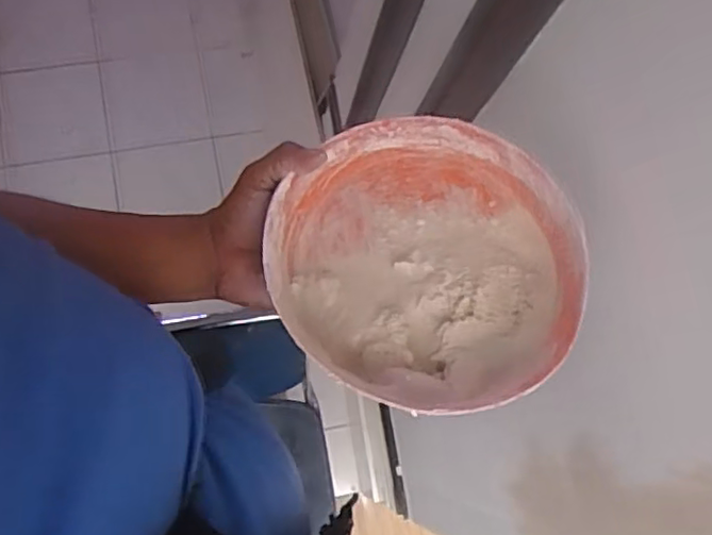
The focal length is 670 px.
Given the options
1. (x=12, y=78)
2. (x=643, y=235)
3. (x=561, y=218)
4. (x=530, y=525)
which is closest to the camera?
(x=561, y=218)

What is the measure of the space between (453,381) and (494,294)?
0.068 metres

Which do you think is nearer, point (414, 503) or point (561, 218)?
point (561, 218)

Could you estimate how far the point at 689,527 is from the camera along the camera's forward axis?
0.493m

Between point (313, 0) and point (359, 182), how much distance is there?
1600mm

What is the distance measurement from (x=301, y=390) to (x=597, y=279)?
2.900ft

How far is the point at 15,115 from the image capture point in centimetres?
179.5

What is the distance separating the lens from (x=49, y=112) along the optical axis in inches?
71.08

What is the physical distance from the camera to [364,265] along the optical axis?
1.628 ft

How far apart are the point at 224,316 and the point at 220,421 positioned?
640 millimetres

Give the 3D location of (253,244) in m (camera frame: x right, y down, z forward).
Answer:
(-0.074, -0.017, 0.481)

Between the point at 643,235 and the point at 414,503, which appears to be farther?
the point at 414,503

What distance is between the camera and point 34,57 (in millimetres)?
1766

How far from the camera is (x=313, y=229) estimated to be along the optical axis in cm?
50.9

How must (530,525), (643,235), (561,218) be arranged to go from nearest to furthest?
(561,218) → (643,235) → (530,525)

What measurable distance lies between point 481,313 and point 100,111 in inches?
64.22

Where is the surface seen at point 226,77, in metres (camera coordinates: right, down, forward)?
(-0.376, -0.553, 1.908)

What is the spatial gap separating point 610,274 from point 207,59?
1.557 m

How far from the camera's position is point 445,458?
1.136 meters

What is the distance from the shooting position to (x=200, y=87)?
1.896 meters

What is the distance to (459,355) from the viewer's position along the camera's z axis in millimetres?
468

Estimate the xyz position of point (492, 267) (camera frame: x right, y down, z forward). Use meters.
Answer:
(0.096, 0.000, 0.479)

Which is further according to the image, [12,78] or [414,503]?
[12,78]
